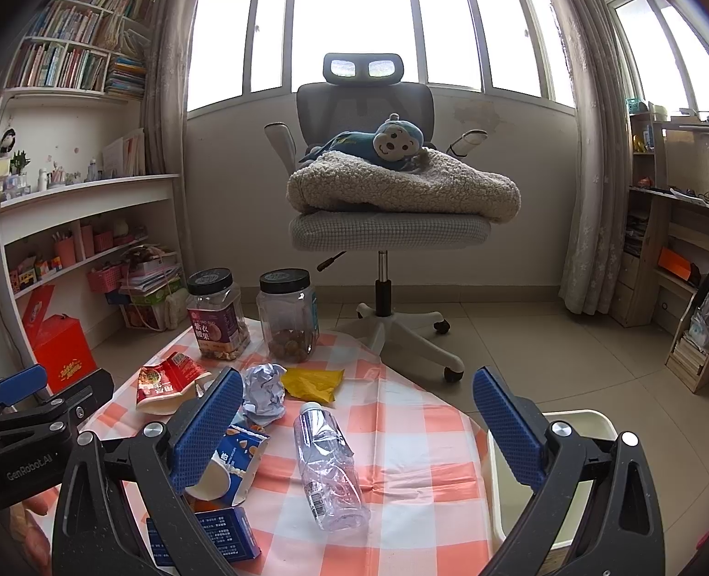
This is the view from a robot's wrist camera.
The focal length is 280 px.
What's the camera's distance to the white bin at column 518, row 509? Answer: Its depth is about 0.239 metres.
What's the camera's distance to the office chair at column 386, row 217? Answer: Its depth is about 0.562 metres.
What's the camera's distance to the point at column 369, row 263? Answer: Its depth is about 1.368 metres.
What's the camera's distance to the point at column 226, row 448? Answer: Its depth is about 0.273 metres.
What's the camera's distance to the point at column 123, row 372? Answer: Its depth is about 0.831 metres.
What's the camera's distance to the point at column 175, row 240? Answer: Its depth is about 1.262 metres.
